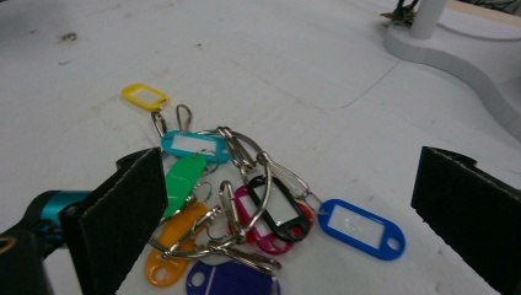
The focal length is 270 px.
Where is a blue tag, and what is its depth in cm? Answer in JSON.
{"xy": [345, 221], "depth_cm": 14.9}
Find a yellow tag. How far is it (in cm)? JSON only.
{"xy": [138, 92], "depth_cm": 22.9}
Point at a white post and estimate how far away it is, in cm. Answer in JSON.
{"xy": [429, 20], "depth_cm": 23.5}
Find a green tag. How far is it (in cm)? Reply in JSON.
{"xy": [184, 172], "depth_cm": 15.5}
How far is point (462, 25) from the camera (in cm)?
28.3
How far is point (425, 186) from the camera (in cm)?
8.7
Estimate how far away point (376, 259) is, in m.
0.139
